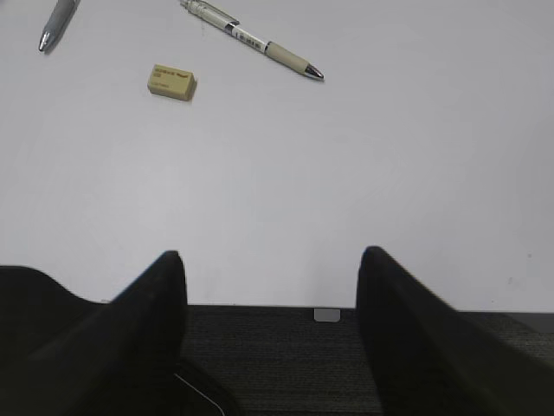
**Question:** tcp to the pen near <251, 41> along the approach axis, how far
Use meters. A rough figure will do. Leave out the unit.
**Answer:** 0.28

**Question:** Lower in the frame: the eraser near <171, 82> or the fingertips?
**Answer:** The fingertips

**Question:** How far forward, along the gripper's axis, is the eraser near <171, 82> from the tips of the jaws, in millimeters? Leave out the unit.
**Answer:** 249

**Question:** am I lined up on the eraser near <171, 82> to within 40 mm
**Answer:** No

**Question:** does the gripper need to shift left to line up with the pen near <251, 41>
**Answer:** Yes

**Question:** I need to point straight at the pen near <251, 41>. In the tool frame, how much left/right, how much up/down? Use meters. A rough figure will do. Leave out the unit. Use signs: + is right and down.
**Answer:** [-0.01, -0.04]

